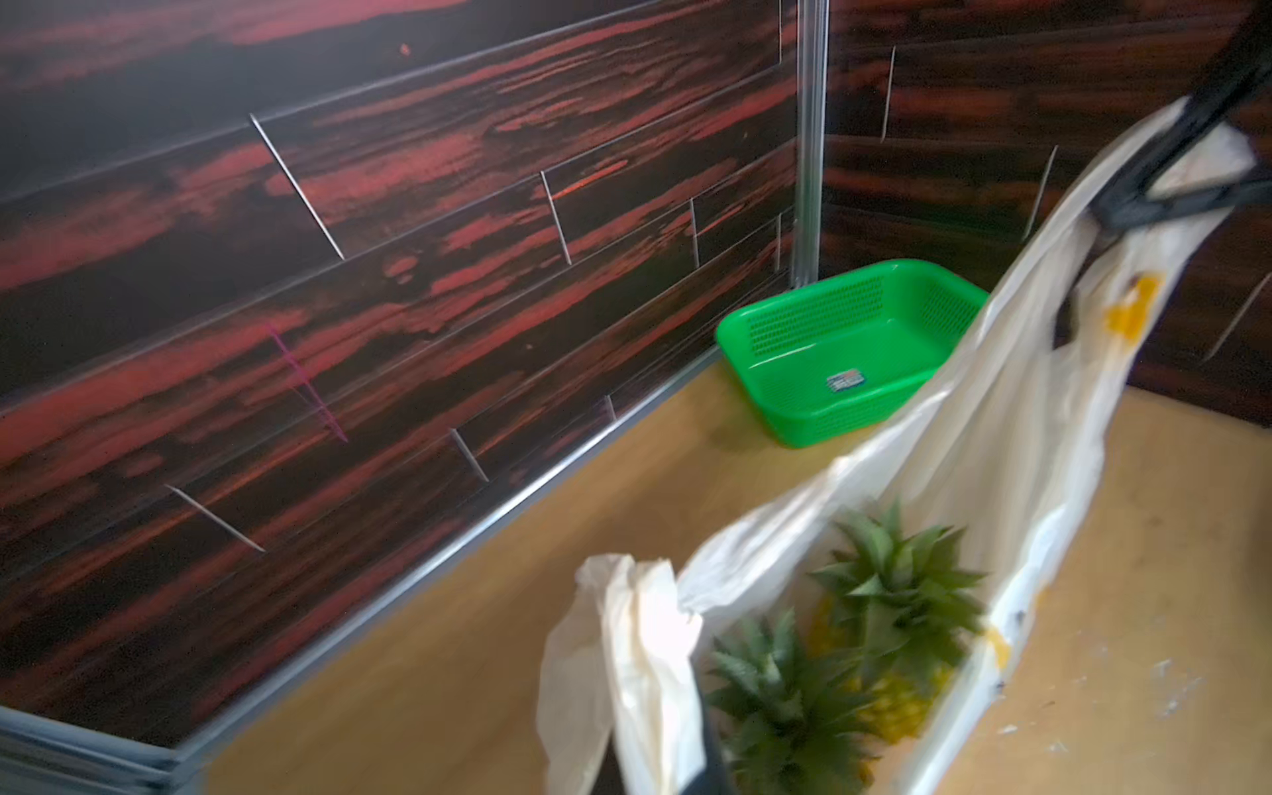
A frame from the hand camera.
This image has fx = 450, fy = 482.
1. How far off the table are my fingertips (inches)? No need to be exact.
16
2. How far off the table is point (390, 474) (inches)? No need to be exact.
6
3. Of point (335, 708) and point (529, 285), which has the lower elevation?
point (335, 708)
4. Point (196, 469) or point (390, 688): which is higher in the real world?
point (196, 469)
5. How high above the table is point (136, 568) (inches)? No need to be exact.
8
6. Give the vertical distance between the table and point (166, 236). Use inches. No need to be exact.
17
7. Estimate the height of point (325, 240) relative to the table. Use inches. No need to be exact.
15
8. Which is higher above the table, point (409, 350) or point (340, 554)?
point (409, 350)
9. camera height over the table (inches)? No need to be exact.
19
